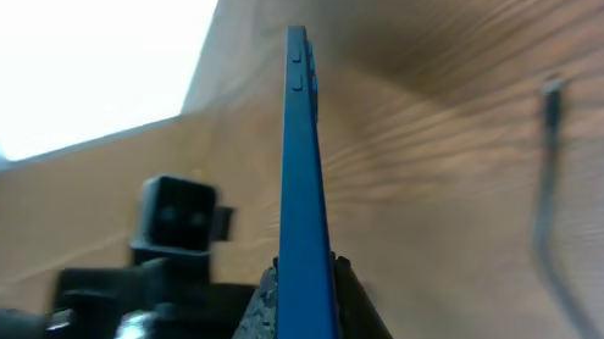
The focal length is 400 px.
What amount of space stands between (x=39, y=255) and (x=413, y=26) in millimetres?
839

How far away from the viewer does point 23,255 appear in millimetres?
778

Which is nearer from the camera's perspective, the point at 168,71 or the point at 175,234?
the point at 175,234

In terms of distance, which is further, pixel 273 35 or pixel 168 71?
pixel 168 71

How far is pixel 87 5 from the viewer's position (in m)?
0.46

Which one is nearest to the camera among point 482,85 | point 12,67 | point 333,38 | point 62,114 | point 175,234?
point 175,234

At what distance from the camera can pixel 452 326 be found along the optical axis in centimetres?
37.0

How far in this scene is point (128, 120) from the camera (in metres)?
0.84

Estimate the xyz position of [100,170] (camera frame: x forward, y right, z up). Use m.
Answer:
(0.856, -0.440, -0.001)

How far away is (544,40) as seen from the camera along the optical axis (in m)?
0.22

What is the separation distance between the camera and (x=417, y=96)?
313 mm

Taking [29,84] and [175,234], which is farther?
[29,84]

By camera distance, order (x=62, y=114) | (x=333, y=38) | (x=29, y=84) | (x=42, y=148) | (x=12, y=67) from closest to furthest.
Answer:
(x=333, y=38) < (x=12, y=67) < (x=29, y=84) < (x=62, y=114) < (x=42, y=148)

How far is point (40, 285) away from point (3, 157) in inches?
10.51

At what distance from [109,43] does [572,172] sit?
0.57 meters

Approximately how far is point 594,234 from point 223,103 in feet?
1.78

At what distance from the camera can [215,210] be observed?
0.792 ft

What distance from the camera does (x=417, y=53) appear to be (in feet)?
0.98

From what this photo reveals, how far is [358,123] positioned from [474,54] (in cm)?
14.1

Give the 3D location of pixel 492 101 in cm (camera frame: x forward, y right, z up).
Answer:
(26.3, 12.6, 4.5)

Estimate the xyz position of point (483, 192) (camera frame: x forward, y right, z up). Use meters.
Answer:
(0.292, 0.133, -0.016)

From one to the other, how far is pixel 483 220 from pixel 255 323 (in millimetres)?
272

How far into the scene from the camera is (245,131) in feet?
2.03
